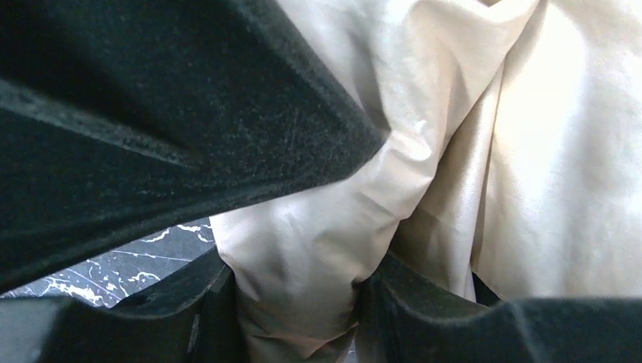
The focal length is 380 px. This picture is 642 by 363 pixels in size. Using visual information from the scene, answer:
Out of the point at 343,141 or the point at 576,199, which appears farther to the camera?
the point at 576,199

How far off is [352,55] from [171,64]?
4.0 centimetres

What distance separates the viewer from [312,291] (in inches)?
3.83

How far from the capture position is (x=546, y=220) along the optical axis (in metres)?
0.119

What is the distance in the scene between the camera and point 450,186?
0.123 metres

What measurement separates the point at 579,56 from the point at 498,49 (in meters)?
0.034

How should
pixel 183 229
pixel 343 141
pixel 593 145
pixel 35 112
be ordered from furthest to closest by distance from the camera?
pixel 183 229
pixel 593 145
pixel 343 141
pixel 35 112

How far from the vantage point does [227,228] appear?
0.095 m

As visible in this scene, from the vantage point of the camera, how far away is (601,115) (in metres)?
0.108

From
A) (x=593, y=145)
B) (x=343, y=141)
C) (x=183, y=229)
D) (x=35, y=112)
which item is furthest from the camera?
(x=183, y=229)

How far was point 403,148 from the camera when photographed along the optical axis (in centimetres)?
8.5

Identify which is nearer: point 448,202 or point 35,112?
point 35,112

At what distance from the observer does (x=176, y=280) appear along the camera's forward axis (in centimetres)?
8.8

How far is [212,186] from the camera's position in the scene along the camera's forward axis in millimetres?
61

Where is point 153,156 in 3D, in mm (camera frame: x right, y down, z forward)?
(-24, -4, 53)

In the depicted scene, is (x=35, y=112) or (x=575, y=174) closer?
(x=35, y=112)

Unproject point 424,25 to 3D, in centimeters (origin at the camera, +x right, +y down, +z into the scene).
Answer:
(2.0, -3.0, 7.4)

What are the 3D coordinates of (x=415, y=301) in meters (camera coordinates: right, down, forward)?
(0.019, 0.024, 0.076)

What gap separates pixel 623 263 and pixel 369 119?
0.090 metres

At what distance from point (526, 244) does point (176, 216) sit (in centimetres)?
10.9

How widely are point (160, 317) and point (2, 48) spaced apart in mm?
36

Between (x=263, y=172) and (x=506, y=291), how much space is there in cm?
10.5

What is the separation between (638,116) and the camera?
0.340 feet
